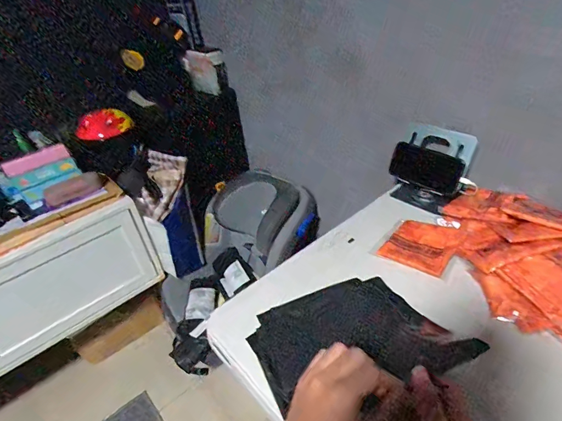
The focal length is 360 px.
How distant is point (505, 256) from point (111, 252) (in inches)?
44.20

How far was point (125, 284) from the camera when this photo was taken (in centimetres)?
126.2

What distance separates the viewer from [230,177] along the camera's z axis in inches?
54.20

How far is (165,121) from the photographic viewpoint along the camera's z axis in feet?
4.241

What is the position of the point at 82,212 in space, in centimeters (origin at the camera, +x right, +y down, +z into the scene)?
(-62.3, 0.8, 113.6)

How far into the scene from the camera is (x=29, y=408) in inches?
56.71

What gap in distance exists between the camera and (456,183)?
74.1 centimetres

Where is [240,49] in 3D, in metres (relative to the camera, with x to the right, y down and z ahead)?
(-0.140, -0.554, 1.244)

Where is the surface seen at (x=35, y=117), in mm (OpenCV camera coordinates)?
(-679, -258, 1004)

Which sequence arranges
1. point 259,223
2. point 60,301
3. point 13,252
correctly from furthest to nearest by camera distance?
1. point 259,223
2. point 60,301
3. point 13,252

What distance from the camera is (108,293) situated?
1224 mm

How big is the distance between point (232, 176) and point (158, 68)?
0.442 metres

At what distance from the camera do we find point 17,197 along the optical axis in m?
1.159

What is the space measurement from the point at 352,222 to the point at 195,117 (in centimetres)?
81.0

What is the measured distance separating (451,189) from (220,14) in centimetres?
90.1

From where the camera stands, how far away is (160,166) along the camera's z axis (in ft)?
4.205

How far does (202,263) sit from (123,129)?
559mm

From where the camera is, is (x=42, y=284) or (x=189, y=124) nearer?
(x=42, y=284)

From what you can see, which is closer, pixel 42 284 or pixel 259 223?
pixel 42 284

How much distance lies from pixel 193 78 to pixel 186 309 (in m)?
0.832

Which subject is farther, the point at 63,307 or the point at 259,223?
the point at 259,223

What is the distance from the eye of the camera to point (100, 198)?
116.9cm

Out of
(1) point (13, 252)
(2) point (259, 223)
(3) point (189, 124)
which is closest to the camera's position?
(1) point (13, 252)
